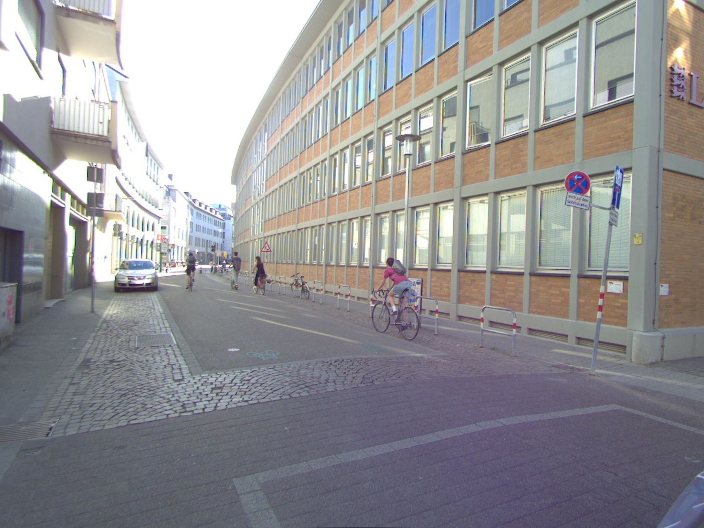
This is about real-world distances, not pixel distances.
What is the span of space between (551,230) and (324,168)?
14.7 m

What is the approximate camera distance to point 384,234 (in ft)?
54.3

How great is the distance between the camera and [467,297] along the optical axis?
39.4ft

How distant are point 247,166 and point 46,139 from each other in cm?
3765

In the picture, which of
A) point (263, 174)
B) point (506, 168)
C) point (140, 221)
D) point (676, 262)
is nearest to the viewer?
point (676, 262)

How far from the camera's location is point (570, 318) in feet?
29.8

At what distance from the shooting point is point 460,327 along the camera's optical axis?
1103cm

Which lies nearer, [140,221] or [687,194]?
[687,194]

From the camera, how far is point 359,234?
18085mm

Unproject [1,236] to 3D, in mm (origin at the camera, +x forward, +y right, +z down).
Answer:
(9249, -7292, -546)

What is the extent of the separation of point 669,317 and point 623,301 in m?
0.88

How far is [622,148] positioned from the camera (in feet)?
27.0

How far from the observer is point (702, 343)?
8.13 meters

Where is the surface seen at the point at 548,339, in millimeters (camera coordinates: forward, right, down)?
(9354, 4248, 1572)

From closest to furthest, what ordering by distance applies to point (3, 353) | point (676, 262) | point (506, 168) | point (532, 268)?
1. point (3, 353)
2. point (676, 262)
3. point (532, 268)
4. point (506, 168)

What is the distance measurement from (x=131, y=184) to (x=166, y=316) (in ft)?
145

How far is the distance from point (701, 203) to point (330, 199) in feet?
49.7

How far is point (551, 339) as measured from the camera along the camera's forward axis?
30.6 ft

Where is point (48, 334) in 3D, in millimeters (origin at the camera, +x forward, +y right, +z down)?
(8420, -5763, 1288)

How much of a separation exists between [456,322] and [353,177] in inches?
370

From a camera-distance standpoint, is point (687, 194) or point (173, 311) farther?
point (173, 311)

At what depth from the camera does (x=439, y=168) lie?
1327 cm

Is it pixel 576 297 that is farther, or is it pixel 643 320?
pixel 576 297
